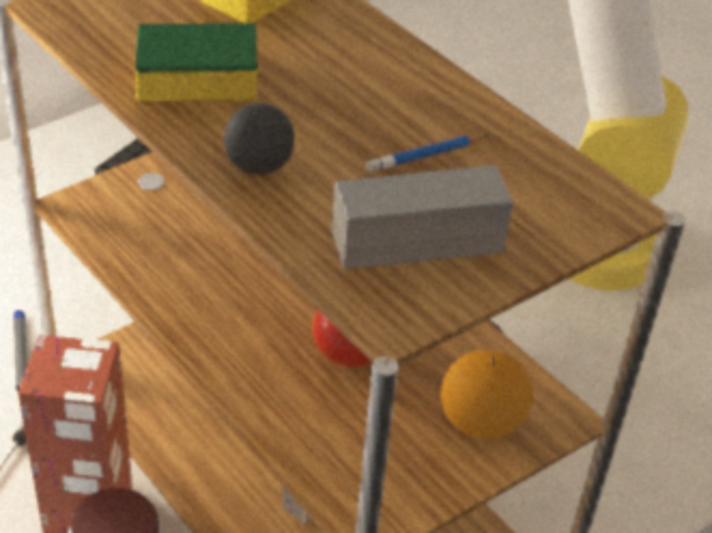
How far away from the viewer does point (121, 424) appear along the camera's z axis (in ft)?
3.898

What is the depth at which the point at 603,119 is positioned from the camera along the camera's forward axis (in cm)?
142.1

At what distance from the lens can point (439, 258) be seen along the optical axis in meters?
0.895

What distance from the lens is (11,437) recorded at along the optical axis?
51.12 inches

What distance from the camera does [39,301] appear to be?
4.349 feet

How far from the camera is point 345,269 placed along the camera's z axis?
2.899ft

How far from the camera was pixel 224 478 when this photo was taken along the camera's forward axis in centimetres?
128.2

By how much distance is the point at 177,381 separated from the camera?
1.375 metres

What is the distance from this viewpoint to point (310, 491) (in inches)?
39.77
